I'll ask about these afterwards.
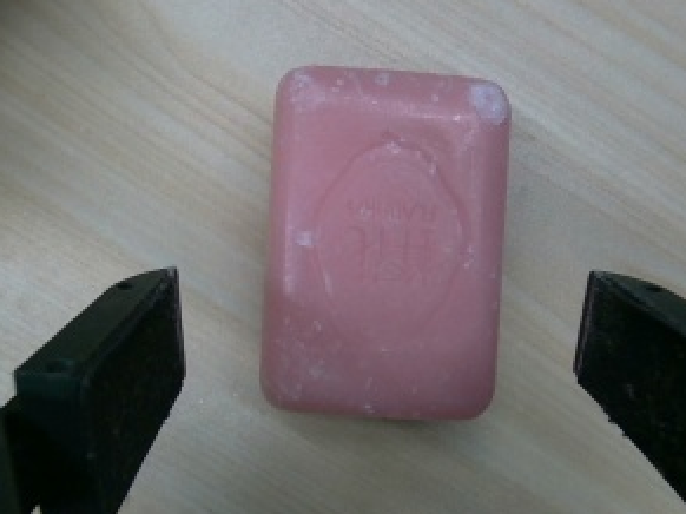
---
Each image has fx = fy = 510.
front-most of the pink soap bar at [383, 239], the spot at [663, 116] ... pink soap bar at [383, 239]
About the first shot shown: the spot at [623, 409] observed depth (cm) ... 8.8
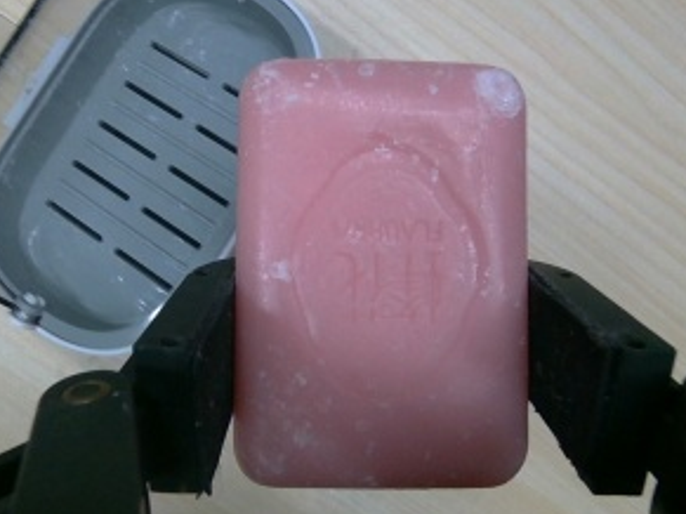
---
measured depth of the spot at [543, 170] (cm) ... 22.6
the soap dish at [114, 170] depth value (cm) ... 17.9
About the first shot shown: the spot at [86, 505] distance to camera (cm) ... 6.6
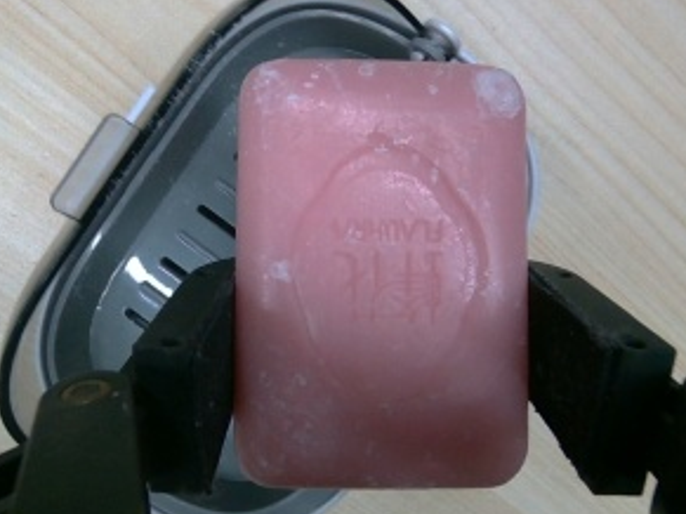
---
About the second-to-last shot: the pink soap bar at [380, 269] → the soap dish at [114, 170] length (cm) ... 13.3
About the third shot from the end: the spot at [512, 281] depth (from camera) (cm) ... 14.3
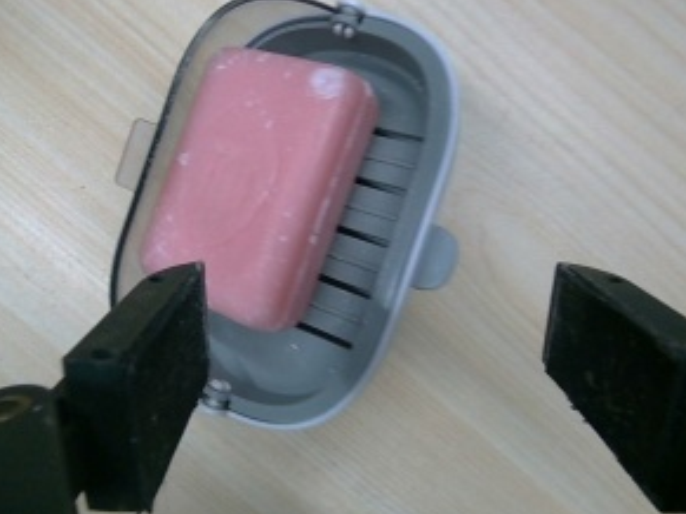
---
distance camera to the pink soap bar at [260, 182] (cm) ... 15.9
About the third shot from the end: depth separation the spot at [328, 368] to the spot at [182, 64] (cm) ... 9.9
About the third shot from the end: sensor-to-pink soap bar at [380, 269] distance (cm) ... 8.4
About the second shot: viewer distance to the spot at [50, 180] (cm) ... 17.8
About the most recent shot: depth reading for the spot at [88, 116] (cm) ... 19.9
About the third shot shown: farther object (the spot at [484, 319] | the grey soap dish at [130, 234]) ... grey soap dish at [130, 234]
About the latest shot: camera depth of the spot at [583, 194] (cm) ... 21.2
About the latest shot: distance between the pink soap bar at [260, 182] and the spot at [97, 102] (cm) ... 8.9
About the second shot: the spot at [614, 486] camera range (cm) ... 7.5
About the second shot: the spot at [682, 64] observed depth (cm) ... 23.1
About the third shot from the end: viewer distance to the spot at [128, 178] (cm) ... 17.9
